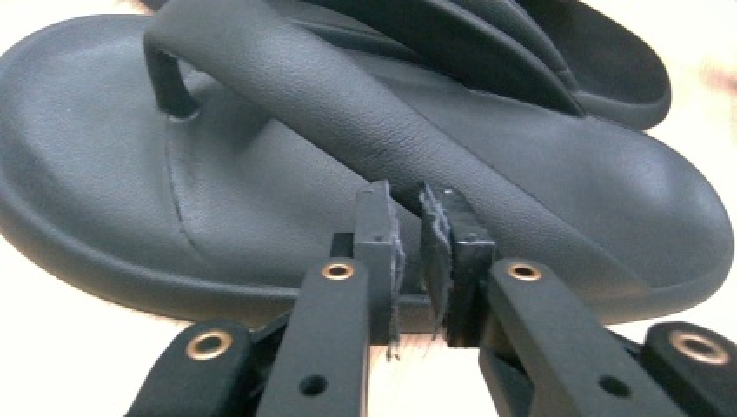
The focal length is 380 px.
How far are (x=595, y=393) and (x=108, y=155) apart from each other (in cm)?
12.3

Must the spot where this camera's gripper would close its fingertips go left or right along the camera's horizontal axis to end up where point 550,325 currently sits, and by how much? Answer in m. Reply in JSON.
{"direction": "right", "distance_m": 0.018}

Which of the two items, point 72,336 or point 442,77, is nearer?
point 72,336

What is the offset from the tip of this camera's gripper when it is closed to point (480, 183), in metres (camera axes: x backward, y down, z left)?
(0.020, -0.014, -0.018)

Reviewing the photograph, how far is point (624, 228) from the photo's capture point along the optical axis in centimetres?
15.0

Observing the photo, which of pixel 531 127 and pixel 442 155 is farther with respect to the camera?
pixel 531 127

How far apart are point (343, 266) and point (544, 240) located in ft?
0.193

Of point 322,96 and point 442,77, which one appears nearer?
point 322,96

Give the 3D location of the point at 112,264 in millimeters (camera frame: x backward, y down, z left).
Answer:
(-94, 14, 64)

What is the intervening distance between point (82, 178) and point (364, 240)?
0.267ft

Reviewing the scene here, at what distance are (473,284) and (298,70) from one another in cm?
6.0

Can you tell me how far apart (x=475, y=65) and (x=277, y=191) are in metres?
0.102

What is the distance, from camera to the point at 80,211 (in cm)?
9.6

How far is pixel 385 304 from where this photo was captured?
0.248 ft

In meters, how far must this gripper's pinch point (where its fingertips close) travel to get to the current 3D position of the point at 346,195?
0.023

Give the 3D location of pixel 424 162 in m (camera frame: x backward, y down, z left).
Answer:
(-0.090, -0.011, -0.013)

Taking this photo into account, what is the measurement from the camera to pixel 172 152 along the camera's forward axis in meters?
0.114

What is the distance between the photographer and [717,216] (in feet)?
0.542

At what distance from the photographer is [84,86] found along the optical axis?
0.114 metres

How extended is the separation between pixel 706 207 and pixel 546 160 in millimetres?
76

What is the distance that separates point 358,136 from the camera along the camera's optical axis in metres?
0.087

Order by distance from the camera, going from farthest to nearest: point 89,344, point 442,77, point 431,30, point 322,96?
point 442,77, point 431,30, point 89,344, point 322,96

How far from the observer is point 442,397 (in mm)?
125

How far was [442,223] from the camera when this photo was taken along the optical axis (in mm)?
80

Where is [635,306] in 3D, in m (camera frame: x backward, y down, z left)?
(-0.129, 0.034, -0.092)

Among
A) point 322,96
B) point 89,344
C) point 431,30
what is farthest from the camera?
point 431,30

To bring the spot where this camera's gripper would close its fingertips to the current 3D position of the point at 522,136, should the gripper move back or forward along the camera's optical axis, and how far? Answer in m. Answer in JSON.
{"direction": "forward", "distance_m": 0.051}
